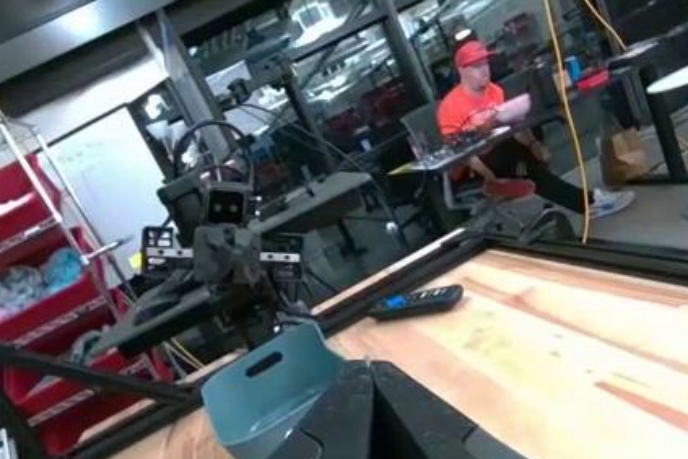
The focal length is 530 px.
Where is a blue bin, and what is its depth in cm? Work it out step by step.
Location: (261, 394)
Opposite edges: (216, 437), (324, 343)
Apparent size = √((324 − 216)² + (437 − 343)²) = 143 px
Physical size ≈ 15.4 cm
Depth = focal length × physical size / apparent size = 530 × 15.4 / 143 = 57.1 cm
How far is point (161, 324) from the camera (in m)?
1.253
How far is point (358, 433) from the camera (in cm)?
7.3
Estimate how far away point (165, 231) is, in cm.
60.7
